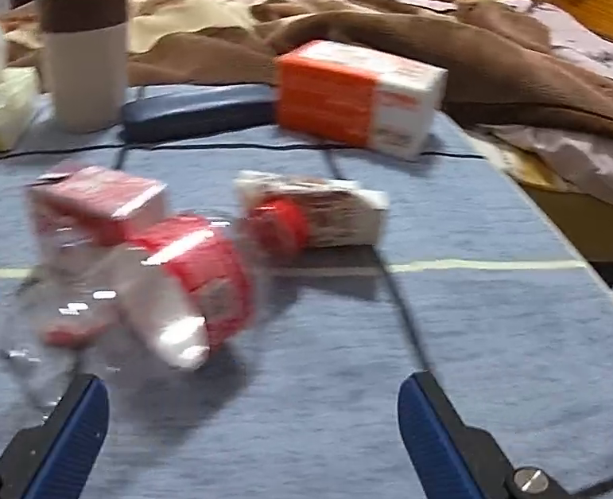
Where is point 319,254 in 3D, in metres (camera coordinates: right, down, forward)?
(0.007, 0.003, 0.280)

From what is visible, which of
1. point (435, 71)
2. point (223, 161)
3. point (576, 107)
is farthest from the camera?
point (576, 107)

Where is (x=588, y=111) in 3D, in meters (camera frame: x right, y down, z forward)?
(0.473, -0.224, 0.693)

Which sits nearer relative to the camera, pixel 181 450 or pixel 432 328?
pixel 181 450

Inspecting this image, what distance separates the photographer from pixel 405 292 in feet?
0.861

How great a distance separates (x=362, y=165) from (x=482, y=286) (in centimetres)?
14.6

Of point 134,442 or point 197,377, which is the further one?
point 197,377

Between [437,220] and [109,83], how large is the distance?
289mm

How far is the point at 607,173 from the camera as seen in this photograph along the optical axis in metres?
0.689

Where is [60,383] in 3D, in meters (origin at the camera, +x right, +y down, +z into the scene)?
(-0.105, 0.059, 0.187)

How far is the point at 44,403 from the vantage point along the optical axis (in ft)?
0.584

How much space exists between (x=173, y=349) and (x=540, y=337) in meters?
0.192

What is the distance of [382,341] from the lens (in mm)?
233

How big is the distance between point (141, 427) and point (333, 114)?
29.9 centimetres

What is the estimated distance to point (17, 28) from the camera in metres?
0.748

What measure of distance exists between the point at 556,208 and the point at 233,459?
2.392 ft

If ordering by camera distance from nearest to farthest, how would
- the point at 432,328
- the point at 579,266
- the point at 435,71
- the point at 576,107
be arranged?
1. the point at 432,328
2. the point at 579,266
3. the point at 435,71
4. the point at 576,107

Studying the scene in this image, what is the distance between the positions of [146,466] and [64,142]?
0.990 feet

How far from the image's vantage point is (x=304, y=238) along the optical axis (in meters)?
0.249

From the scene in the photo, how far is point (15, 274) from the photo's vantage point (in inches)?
9.28

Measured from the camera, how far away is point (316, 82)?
0.386m

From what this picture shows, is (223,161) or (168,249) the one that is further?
(223,161)

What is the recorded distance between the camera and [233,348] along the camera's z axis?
218 millimetres
